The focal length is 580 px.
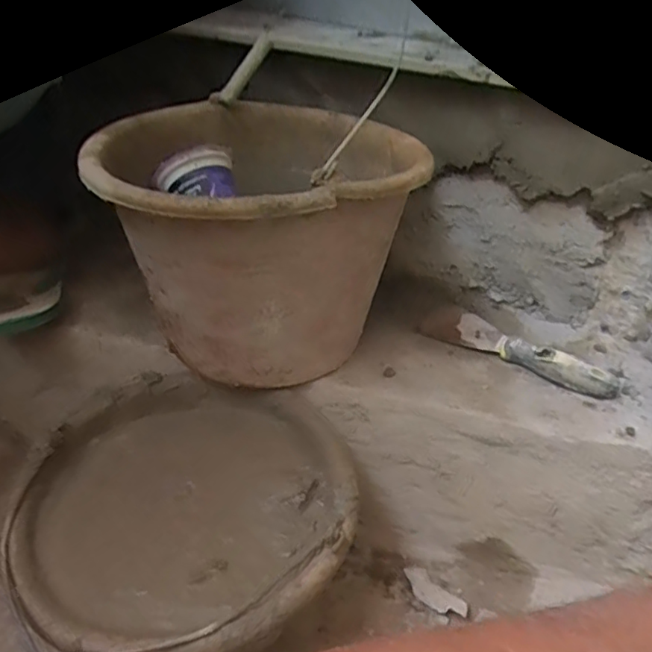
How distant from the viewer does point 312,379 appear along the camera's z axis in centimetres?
53.5

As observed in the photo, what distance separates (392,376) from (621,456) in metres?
0.20

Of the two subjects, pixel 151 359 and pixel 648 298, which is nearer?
pixel 648 298

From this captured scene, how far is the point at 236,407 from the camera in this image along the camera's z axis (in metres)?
0.54

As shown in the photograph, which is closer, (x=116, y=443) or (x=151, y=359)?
(x=116, y=443)

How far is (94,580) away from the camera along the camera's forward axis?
0.39 metres

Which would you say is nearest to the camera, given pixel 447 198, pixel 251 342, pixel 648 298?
pixel 251 342

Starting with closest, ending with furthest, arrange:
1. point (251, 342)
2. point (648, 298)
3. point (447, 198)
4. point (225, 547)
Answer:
point (225, 547) → point (251, 342) → point (648, 298) → point (447, 198)

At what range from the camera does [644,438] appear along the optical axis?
0.49 metres

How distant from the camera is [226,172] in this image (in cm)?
46.0

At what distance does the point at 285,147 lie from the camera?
23.59 inches

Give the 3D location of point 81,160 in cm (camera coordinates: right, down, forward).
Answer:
(-18.9, -12.9, 44.7)

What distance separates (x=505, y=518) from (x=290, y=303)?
0.29 m

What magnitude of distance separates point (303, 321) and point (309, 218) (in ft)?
0.33

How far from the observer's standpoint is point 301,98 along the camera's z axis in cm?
61.2

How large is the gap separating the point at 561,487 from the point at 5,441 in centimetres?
62.1

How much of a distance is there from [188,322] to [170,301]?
0.076 feet

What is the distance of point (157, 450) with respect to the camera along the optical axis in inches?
20.77

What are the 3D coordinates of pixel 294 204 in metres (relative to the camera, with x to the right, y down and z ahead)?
(-0.021, -0.081, 0.382)

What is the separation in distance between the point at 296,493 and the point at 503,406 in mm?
202

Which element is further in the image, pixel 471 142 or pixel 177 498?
pixel 471 142

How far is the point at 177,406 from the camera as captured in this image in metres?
0.54

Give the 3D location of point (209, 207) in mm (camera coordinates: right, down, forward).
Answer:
(-77, -78, 379)
